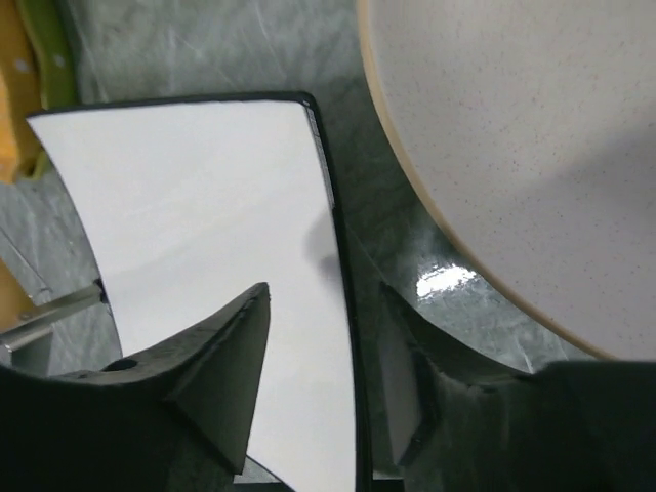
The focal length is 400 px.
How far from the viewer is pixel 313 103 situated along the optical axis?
167 millimetres

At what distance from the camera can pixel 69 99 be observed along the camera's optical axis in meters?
0.260

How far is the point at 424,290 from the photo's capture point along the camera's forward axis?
0.174 meters

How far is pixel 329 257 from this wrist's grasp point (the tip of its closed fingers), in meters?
0.032

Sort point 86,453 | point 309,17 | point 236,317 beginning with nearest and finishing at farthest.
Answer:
point 86,453 → point 236,317 → point 309,17

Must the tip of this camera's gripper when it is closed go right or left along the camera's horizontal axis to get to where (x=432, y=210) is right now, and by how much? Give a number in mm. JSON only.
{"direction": "right", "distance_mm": 33}

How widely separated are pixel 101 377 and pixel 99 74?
24.8cm

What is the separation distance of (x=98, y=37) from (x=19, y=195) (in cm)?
23.9

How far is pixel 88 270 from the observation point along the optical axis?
0.359 m

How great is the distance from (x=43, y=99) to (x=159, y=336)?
0.549 ft

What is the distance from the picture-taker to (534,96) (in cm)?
12.1

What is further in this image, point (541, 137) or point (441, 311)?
point (441, 311)

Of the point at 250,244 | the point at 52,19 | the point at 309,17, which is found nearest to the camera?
the point at 309,17

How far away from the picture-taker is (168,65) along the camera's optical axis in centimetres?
21.2

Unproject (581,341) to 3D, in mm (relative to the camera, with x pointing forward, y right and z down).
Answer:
(108, 67, 27)

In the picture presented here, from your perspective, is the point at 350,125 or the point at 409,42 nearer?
the point at 409,42

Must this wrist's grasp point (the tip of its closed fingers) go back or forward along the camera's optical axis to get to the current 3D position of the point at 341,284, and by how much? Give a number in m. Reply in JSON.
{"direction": "forward", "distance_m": 0.030}

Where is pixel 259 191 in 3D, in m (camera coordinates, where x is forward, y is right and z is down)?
(0.187, -0.035, -0.024)

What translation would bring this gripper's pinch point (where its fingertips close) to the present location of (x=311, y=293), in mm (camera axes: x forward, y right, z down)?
(42, -6, 5)

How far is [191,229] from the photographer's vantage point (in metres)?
0.222

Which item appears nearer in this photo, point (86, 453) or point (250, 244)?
point (86, 453)

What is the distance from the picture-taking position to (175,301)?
25.5cm

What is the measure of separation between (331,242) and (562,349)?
0.099 metres

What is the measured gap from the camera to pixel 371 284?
18.7cm

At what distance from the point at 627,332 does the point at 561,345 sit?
1.72 inches

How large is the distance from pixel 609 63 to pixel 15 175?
0.349 meters

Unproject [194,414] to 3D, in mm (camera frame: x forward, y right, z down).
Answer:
(75, -26, 32)
